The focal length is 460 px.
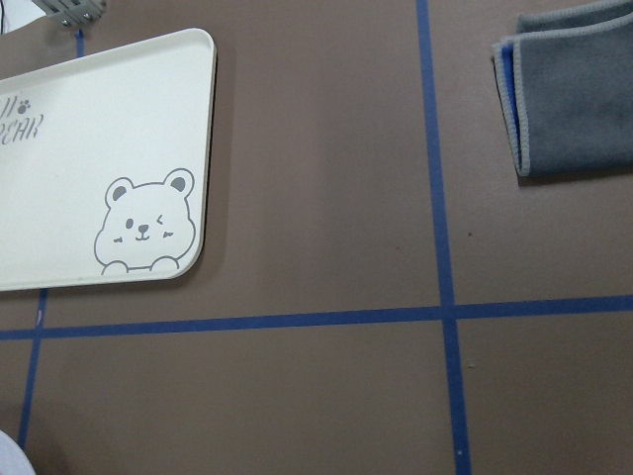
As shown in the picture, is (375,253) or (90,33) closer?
(375,253)

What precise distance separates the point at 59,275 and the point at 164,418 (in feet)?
0.622

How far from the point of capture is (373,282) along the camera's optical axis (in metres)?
0.355

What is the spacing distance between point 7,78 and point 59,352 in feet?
1.212

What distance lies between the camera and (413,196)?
1.188ft

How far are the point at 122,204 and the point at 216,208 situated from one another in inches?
4.27

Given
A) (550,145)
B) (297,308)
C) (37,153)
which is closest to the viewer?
(550,145)

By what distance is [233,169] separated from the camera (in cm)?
42.7

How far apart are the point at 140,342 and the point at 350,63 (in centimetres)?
31.5

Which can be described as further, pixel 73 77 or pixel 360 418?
pixel 73 77

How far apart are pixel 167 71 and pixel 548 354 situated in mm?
444

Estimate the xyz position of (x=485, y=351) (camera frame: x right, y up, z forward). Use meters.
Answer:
(0.116, -0.080, 0.316)

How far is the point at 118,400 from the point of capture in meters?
0.401

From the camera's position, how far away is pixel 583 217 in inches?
12.52

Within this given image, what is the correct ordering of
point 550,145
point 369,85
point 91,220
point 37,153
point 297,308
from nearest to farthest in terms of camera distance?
point 550,145 → point 297,308 → point 369,85 → point 91,220 → point 37,153

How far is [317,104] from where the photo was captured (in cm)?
41.5

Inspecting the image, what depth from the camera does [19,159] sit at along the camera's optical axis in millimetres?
530

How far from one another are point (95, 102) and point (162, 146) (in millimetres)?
122

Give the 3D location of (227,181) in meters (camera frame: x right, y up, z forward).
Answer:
(-0.083, 0.051, 0.425)

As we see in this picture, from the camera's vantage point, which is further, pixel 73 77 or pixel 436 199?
pixel 73 77

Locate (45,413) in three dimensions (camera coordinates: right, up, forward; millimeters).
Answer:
(-252, -165, 423)

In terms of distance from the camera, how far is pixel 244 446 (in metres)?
0.354

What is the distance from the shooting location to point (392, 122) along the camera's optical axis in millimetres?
386
